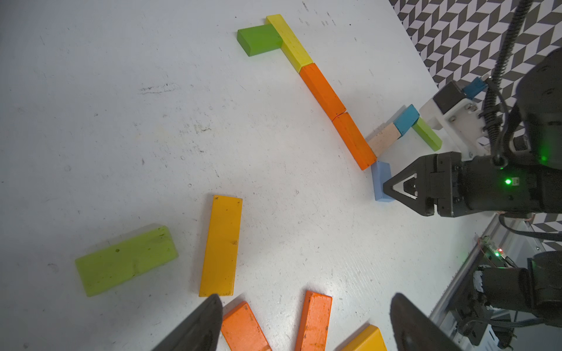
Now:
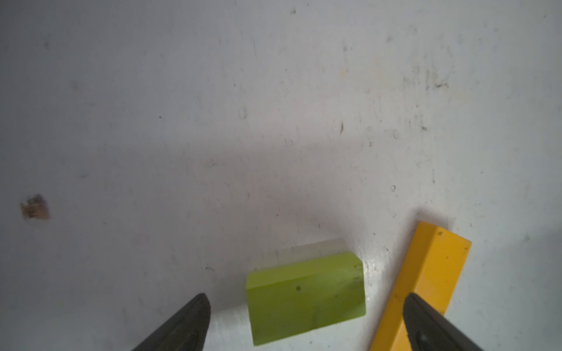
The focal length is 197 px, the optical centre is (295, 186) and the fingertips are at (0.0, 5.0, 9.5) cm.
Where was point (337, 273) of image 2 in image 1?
[147, 235]
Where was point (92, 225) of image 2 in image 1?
out of view
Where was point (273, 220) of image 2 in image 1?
[101, 222]
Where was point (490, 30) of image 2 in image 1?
[228, 101]
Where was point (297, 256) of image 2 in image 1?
[125, 239]
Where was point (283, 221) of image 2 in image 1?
[109, 221]
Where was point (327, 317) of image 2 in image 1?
[146, 264]
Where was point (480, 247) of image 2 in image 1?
[266, 203]
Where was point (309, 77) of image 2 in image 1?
[114, 141]
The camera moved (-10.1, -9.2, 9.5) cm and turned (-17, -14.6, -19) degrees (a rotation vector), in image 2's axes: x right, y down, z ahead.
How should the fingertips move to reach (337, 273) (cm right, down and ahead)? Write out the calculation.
Same point in image 1: (147, 235)
Lens distortion: small
With the camera's turn undone = (147, 235) rotated by (17, 14.6, 19) degrees = (216, 137)
Shift in y = 137 - 273 = -136 px
Pixels from centre = 137 - 186 = -49 px
Depth = (focal length × move down - pixels from centre × move ahead) / shift = (197 × (-9.2) - (-49) × 9.5) / (-136) = (-1812.4 - (-465.5)) / (-136) = -1346.9 / (-136) = 9.9 cm
Right of the camera ≈ 2.1 cm
Down from the camera ≈ 4.1 cm
Offset = (right, down, depth) - fingertips = (2.1, 4.1, 9.9) - (0.0, 5.0, 9.5) = (2.1, -0.9, 0.4) cm
Between the fingers? maybe
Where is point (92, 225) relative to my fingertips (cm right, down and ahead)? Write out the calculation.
Same point in image 1: out of view, so can't triangulate
Depth ≈ 8.9 cm
Right of the camera ≈ -9.3 cm
Down from the camera ≈ 1.6 cm
Offset = (right, down, depth) - fingertips = (-9.3, 1.6, 8.9) - (0.0, 5.0, 9.5) = (-9.3, -3.4, -0.6) cm
Between the fingers? no
